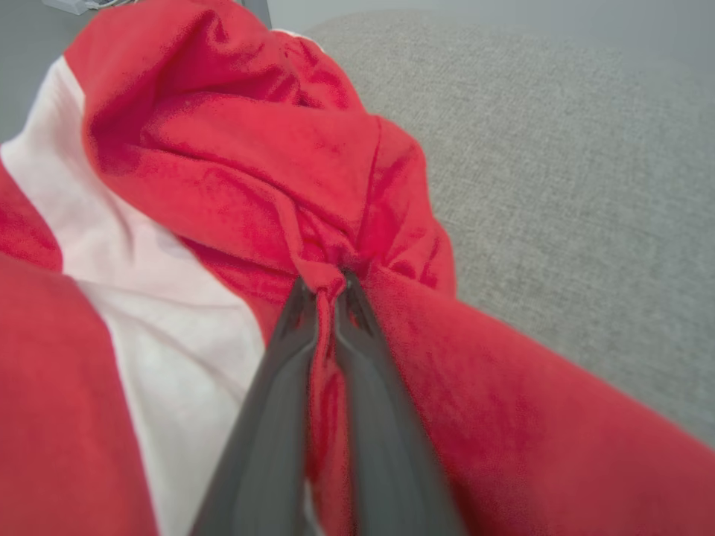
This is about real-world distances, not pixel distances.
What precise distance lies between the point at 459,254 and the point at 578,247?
0.034 meters

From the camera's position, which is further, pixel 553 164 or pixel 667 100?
pixel 667 100

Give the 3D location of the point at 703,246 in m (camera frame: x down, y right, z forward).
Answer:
(-0.006, 0.101, 0.109)

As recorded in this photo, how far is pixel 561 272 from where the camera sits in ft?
0.347

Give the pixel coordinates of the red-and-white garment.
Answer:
(217, 148)

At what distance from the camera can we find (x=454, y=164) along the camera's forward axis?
5.17 inches

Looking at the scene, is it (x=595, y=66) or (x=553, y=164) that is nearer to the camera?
(x=553, y=164)

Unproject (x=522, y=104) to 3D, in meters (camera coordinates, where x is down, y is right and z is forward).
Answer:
(-0.067, 0.067, 0.150)

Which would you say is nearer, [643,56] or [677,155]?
[677,155]

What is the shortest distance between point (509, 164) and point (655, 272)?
5.4 centimetres

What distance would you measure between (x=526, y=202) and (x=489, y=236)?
0.019 m

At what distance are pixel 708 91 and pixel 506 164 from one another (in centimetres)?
11.0

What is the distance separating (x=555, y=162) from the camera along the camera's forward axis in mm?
129

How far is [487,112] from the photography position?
148 mm

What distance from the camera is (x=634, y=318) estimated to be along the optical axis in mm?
97

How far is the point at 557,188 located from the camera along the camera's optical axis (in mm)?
123

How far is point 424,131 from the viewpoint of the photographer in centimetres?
14.2

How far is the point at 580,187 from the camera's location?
0.123 meters
